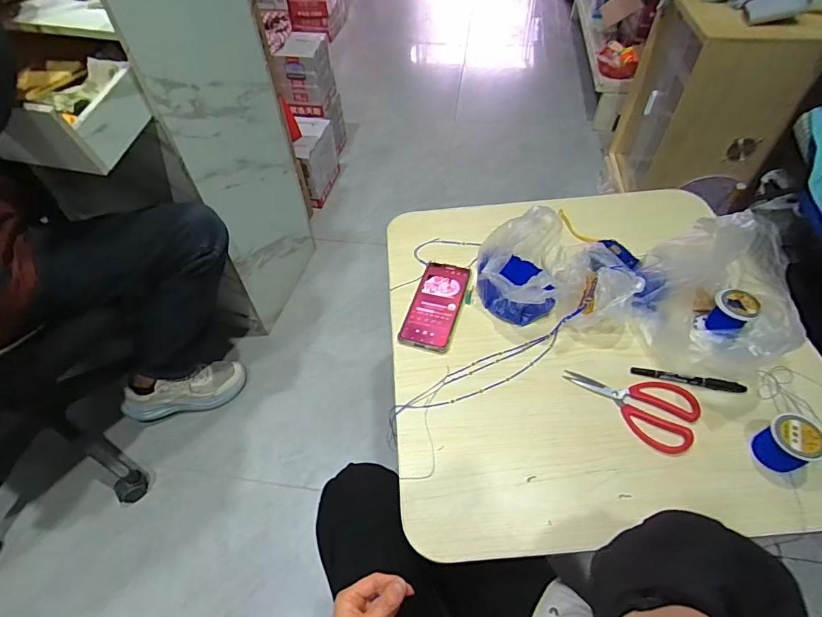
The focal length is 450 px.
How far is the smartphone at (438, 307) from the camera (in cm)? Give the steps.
Edge pixels: (448, 264), (420, 347)
True span across the view ≈ 13.8 cm
Apparent span = sqrt((448 - 420)^2 + (347 - 264)^2) = 88 px
Depth = focal length * true span / apparent span = 450 * 13.8 / 88 = 70.6 cm
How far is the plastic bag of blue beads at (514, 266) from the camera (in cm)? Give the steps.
Edge pixels: (525, 212), (525, 326)
True span across the view ≈ 16.7 cm
Apparent span = 326 - 212 = 114 px
Depth = focal length * true span / apparent span = 450 * 16.7 / 114 = 65.9 cm
